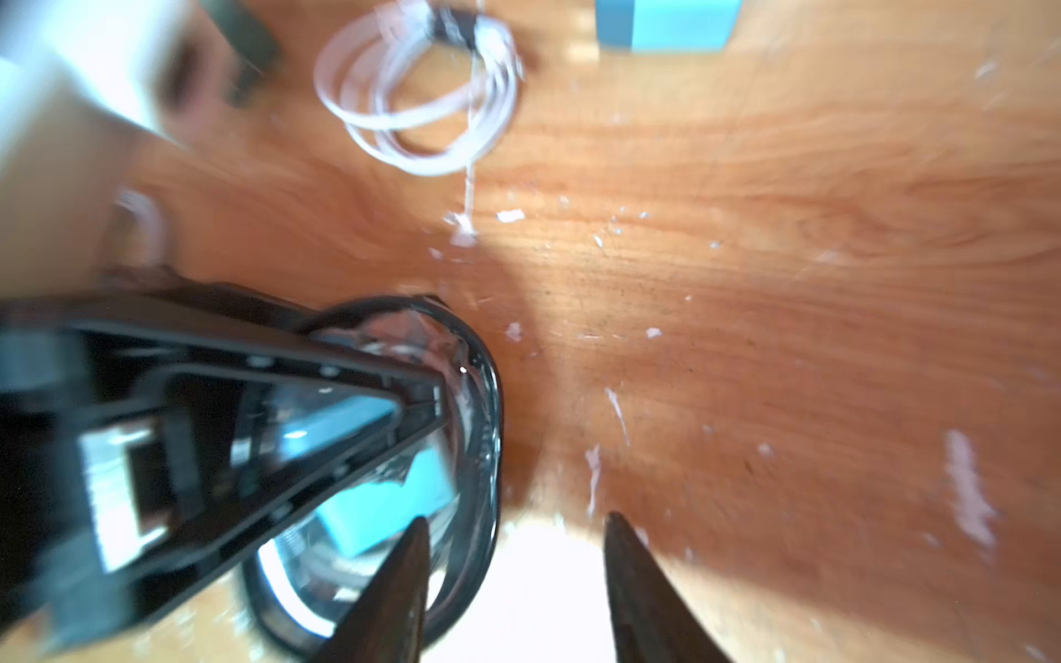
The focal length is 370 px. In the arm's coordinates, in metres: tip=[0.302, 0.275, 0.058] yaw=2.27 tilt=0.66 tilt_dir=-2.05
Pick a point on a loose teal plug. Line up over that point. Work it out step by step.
Loose teal plug: at (666, 25)
Where the gripper would land: (555, 487)
Error right in the picture ≈ 0.043 m
Error up in the picture ≈ 0.146 m
Picture right, in the arm's axes = (cos(yaw), sin(yaw)) = (cos(2.27), sin(2.27)) = (-0.644, 0.765)
Picture up, in the arm's axes = (-sin(yaw), cos(yaw)) = (-0.765, -0.644)
Move = error right × picture right + error up × picture up = 0.043 × (-0.644, 0.765) + 0.146 × (-0.765, -0.644) = (-0.139, -0.061) m
New position = tip + move = (0.302, 0.275) + (-0.139, -0.061) = (0.163, 0.214) m
Length of the move = √((-0.139)² + (-0.061)²) = 0.152 m
Lined up before the move (within 0.02 m)? 0.152 ≥ 0.02, so no
